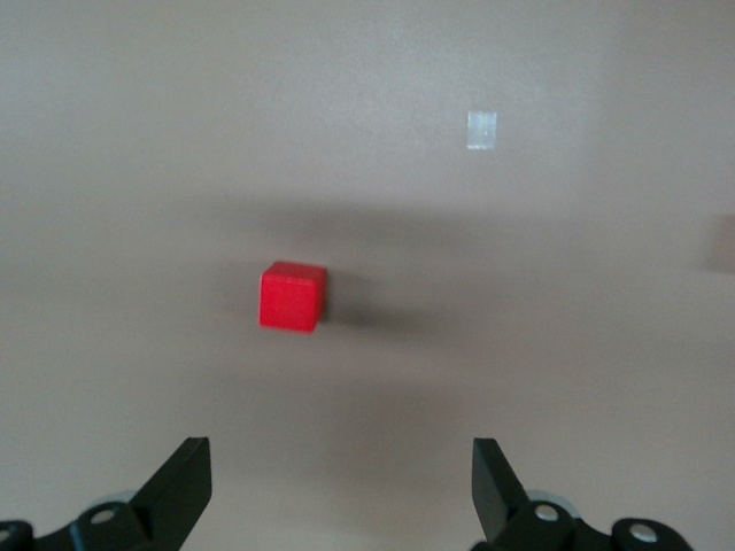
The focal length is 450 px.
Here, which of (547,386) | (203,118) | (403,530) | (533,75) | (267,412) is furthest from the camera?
(403,530)

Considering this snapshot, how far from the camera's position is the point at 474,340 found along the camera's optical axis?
0.431m

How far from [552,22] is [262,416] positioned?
0.451m

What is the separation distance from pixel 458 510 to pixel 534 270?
278 millimetres

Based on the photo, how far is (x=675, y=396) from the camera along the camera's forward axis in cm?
43.4

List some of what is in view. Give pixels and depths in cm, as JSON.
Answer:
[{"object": "red block", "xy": [292, 296], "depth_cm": 37.5}]

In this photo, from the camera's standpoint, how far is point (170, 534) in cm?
12.1

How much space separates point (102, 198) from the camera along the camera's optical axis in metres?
0.415

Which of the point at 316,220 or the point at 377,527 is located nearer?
the point at 316,220

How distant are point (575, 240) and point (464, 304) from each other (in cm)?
11.5

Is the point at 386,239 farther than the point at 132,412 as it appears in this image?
No

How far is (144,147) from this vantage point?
0.400 meters

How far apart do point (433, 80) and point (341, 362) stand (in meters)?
0.272

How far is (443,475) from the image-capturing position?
474 millimetres

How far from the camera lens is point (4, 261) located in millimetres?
439

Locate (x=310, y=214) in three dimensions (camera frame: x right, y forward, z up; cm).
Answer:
(-5.5, 40.8, 6.1)

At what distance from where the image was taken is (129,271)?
43.4 centimetres

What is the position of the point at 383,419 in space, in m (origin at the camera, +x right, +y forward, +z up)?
(0.012, 0.461, -0.144)
